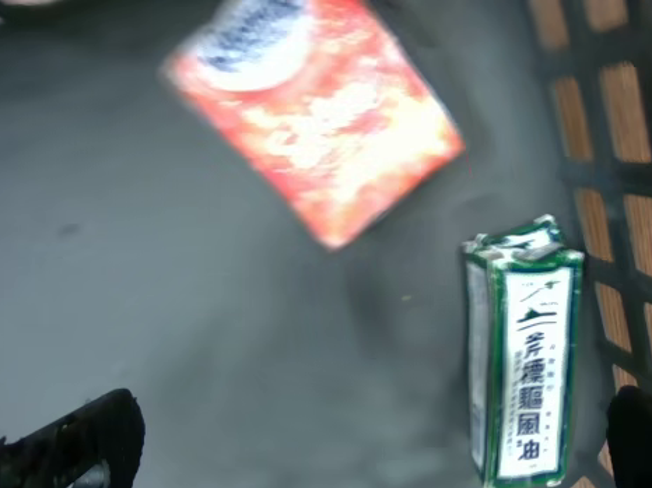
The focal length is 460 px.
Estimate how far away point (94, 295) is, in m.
0.166
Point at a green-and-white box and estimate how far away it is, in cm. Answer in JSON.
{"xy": [523, 355], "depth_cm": 15.7}
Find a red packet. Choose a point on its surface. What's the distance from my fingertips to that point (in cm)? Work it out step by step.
Where the fingertips would meet: pixel (373, 413), depth ~ 9.5 cm
Red packet: pixel (314, 113), depth ~ 13.1 cm
Ahead = object depth - fingertip depth = 13.1 - 9.5 = 3.6 cm
Right of the fingertips ~ -1.8 cm
Down from the fingertips ~ -7.4 cm
Total distance = sqrt(ahead**2 + right**2 + down**2) = sqrt(3.6**2 + (-1.8)**2 + (-7.4)**2) = 8.4 cm
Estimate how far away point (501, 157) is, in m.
0.162
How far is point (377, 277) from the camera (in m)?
0.173
